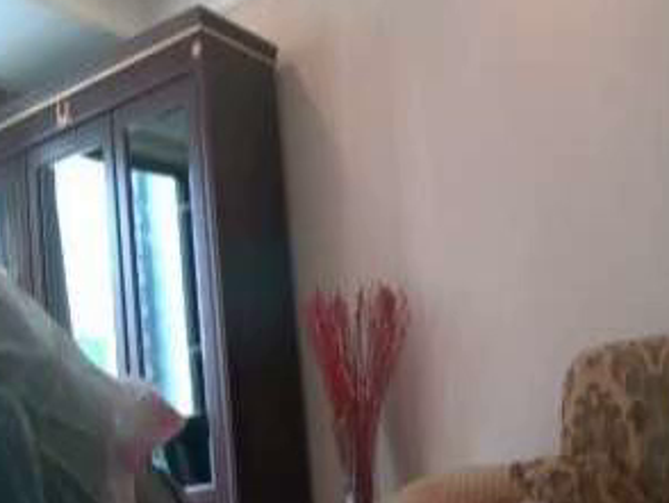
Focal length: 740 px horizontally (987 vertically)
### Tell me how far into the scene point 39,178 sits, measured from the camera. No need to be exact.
330cm

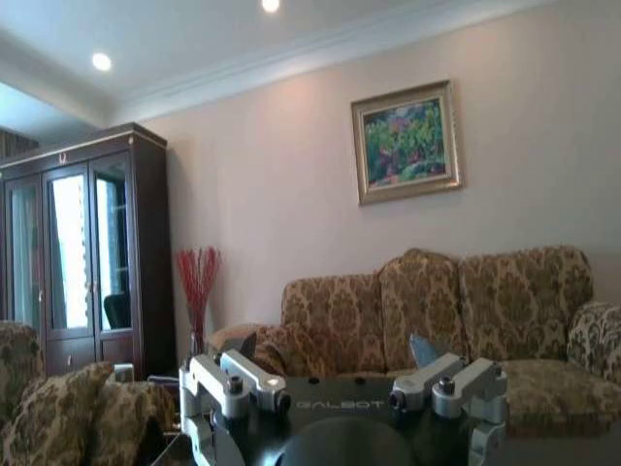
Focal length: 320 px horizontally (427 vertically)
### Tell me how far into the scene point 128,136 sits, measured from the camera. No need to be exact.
256cm

